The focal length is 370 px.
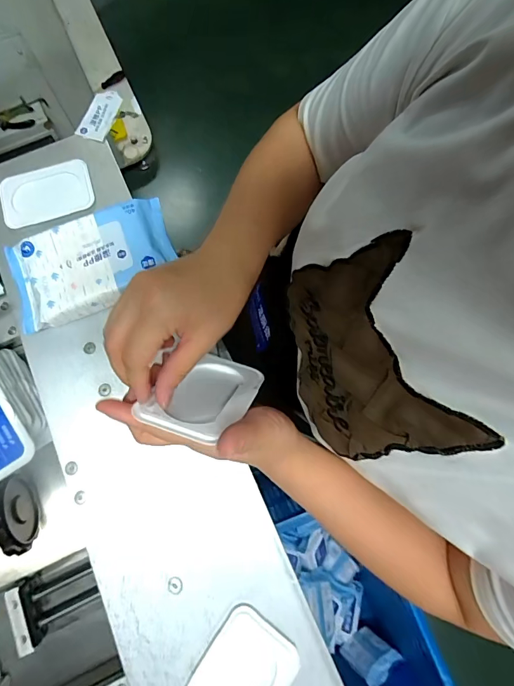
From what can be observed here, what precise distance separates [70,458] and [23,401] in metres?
0.080

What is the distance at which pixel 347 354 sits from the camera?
27.0cm

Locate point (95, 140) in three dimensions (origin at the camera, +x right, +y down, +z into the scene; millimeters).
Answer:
(-214, -269, 430)

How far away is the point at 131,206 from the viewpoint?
395 millimetres

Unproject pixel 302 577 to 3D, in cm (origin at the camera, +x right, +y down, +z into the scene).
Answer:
(10.5, 61.0, 118.4)

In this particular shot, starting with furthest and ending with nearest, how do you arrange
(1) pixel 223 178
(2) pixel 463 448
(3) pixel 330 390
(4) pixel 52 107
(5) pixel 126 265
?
1. (1) pixel 223 178
2. (4) pixel 52 107
3. (5) pixel 126 265
4. (3) pixel 330 390
5. (2) pixel 463 448

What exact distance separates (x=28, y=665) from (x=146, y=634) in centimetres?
16.3

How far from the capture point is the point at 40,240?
0.379 m

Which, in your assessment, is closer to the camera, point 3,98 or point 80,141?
point 80,141

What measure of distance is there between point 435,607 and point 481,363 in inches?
9.73

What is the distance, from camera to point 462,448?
22.8 cm

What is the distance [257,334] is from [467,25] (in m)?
0.377

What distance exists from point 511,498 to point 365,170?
198 mm

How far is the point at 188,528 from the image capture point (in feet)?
1.380

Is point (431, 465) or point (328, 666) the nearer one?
point (431, 465)

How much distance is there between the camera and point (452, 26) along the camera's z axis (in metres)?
0.192

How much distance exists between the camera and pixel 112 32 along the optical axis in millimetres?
1467

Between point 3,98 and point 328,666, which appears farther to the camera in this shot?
point 3,98

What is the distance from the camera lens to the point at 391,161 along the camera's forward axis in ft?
0.735

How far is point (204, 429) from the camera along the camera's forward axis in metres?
0.259

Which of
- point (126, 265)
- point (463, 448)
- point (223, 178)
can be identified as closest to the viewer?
point (463, 448)

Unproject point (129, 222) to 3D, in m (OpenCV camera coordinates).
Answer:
(-0.148, -0.141, 0.393)

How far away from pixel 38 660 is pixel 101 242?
0.458 m
